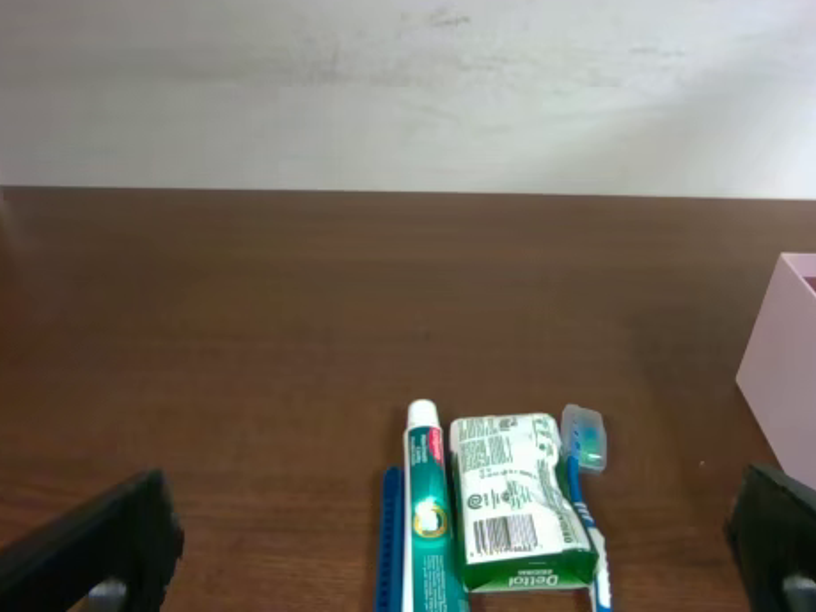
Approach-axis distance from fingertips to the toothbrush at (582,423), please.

About 7.3 inches

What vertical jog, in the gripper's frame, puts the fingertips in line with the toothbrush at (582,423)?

Down: 5.2 inches

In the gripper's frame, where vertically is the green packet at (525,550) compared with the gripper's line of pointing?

Down: 4.9 inches

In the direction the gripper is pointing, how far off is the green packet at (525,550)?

About 3.7 inches

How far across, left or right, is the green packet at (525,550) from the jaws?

Right: 1.1 inches

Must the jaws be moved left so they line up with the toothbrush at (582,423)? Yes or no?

No

